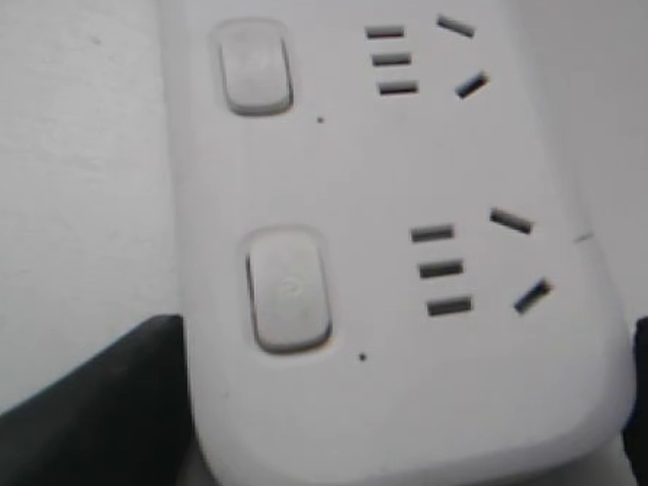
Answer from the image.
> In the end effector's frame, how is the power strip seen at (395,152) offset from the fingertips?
left by 0.003 metres; up by 0.037 metres; forward by 0.019 metres
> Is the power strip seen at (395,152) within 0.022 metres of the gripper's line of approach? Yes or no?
no
